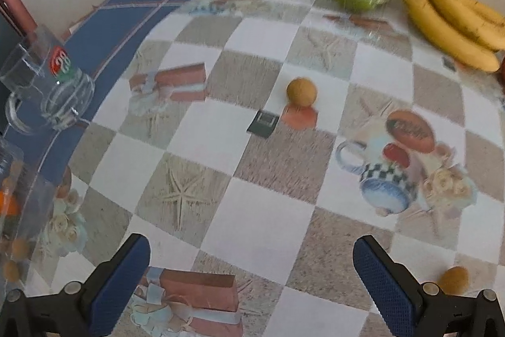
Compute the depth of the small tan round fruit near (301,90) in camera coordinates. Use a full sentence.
Looking through the camera, the small tan round fruit near (301,90) is about 185 millimeters away.
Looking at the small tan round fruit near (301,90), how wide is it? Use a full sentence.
Edge to edge, the small tan round fruit near (301,90) spans 25 millimeters.
